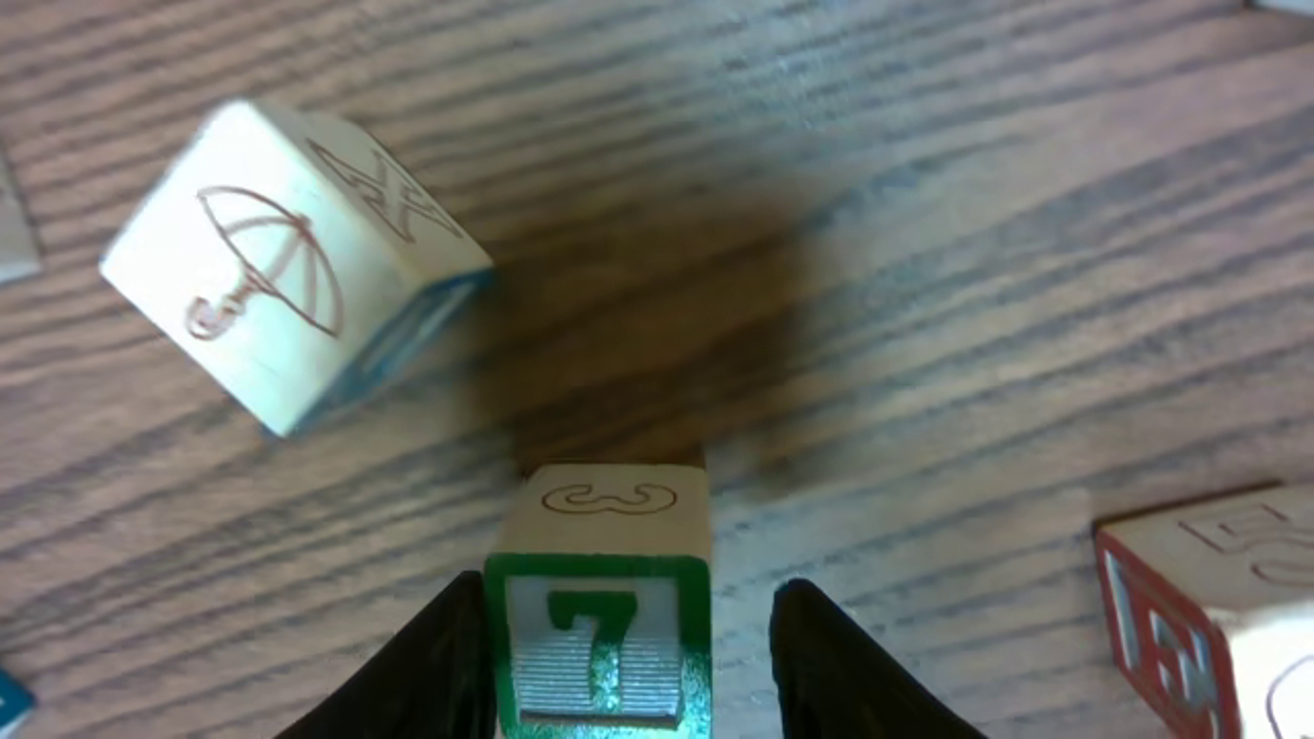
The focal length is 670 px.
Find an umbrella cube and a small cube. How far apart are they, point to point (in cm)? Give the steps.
Umbrella cube: pixel (290, 255), depth: about 7.9 cm
Small cube: pixel (600, 561), depth: about 8.5 cm
Gap across the image: about 5.3 cm
Depth gap = 8.5 - 7.9 = 0.6 cm
Total distance = sqrt(gap across the image^2 + depth gap^2) = sqrt(5.3^2 + 0.6^2) = 5.3 cm
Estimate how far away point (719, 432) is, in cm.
11.1
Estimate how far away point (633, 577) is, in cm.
8.5
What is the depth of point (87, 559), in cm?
12.6
